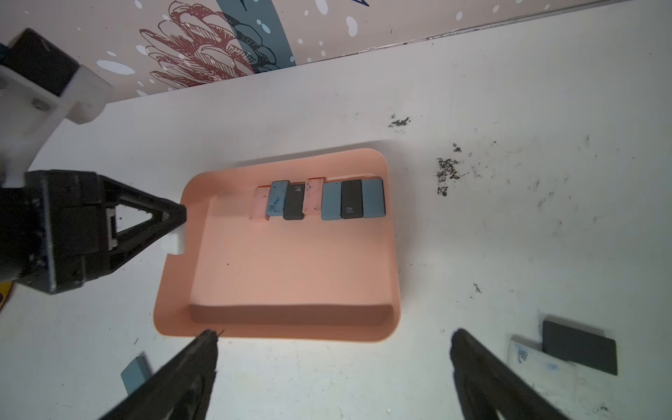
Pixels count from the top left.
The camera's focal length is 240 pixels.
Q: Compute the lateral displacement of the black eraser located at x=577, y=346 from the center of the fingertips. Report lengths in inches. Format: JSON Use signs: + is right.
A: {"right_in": 7.9}
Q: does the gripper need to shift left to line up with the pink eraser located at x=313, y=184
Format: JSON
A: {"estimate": true}
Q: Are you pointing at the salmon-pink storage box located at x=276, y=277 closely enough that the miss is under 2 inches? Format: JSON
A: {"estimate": false}
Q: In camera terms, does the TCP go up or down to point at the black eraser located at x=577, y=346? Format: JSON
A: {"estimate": "down"}
